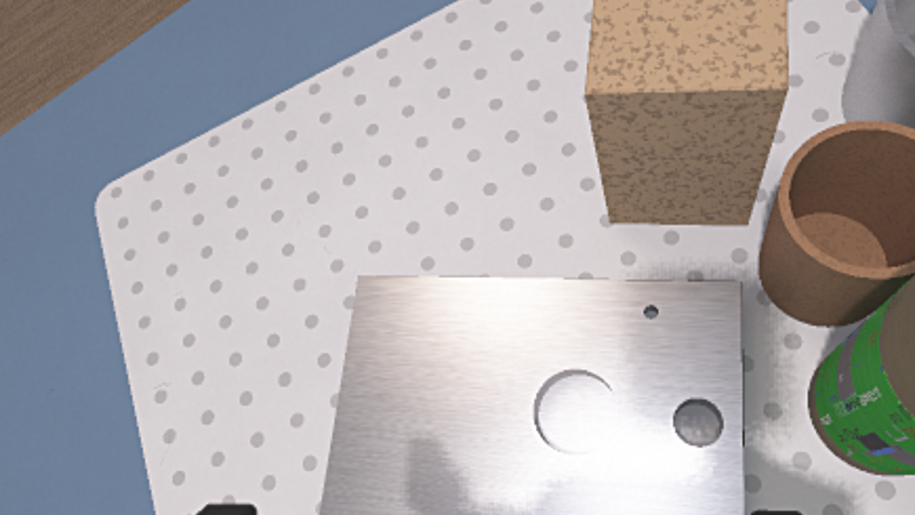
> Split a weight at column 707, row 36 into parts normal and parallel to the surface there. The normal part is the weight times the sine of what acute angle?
around 90 deg
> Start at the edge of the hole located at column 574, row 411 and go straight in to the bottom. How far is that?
around 1.4 centimeters
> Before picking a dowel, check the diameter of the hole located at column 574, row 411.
around 3.4 centimeters
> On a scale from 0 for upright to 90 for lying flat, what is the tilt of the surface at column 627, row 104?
around 1 deg
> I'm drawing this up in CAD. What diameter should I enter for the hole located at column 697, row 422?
around 1.8 centimeters
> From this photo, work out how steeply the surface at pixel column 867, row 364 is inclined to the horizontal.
around 90 deg
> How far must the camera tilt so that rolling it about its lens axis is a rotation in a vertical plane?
around 63 deg
